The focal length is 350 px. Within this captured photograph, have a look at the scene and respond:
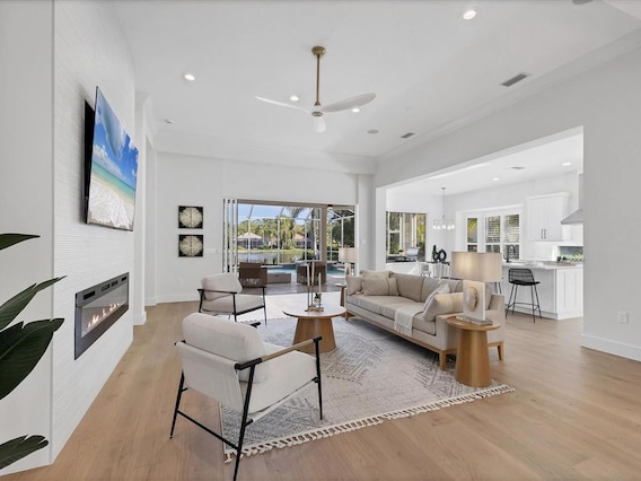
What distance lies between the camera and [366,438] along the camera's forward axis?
6.99ft

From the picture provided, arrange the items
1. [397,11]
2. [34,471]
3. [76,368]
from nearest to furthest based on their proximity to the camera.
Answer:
[34,471], [76,368], [397,11]

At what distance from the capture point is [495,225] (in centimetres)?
1029

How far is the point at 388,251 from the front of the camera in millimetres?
11029

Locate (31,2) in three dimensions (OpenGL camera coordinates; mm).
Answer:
(-1552, 1277, -1898)

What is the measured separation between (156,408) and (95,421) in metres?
0.37

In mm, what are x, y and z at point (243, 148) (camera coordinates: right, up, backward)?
(-1577, 1890, -7145)

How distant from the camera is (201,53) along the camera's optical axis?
377cm

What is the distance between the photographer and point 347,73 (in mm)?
4145

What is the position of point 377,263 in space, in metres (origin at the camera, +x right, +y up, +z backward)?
(1.40, -0.56, -8.41)

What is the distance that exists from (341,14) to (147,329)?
4427 millimetres

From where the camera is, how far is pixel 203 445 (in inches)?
82.3

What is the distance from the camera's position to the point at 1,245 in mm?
862

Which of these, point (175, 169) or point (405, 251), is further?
point (405, 251)

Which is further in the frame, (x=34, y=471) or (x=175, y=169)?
(x=175, y=169)

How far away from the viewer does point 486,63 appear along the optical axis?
3886 mm

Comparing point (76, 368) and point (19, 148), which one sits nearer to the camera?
point (19, 148)

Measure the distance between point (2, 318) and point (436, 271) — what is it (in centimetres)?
854

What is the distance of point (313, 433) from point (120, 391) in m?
1.68

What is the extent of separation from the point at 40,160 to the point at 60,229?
0.39m

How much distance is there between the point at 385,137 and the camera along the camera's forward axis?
6674 millimetres

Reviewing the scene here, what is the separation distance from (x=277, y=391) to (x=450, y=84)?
4209mm

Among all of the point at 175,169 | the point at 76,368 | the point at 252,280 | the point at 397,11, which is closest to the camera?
the point at 76,368
